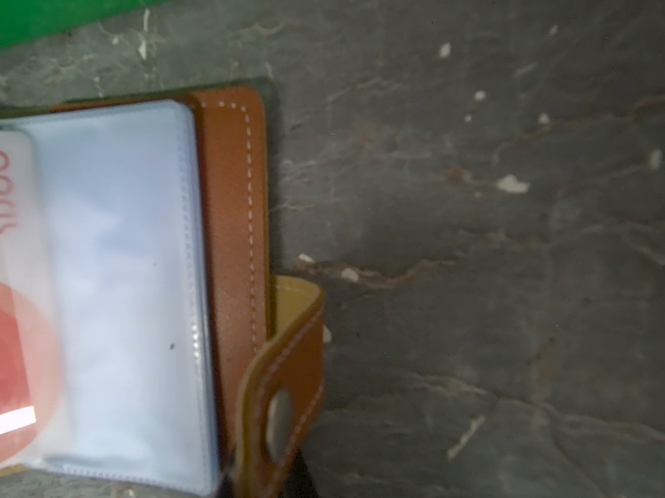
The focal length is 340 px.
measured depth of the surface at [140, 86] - 8.1 centimetres
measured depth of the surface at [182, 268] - 7.7 centimetres
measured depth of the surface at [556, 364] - 9.2 centimetres
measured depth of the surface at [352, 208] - 8.6 centimetres
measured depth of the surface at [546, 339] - 9.1 centimetres
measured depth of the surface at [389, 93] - 8.2 centimetres
